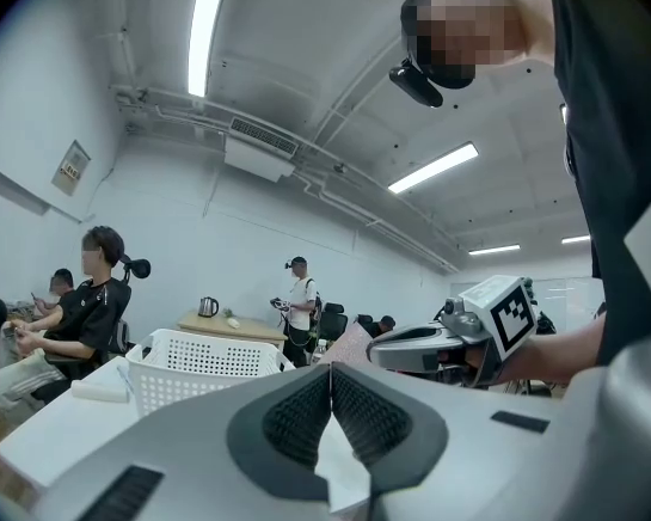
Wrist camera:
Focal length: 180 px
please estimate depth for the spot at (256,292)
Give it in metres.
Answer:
Approximately 2.64m.
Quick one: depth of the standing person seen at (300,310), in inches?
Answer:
Approximately 86in.
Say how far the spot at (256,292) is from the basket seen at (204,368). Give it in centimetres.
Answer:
Approximately 231cm.
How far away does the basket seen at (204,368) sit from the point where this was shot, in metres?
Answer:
Approximately 0.44m.
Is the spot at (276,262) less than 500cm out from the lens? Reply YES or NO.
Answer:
YES.
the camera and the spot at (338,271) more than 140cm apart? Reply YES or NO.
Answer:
YES.
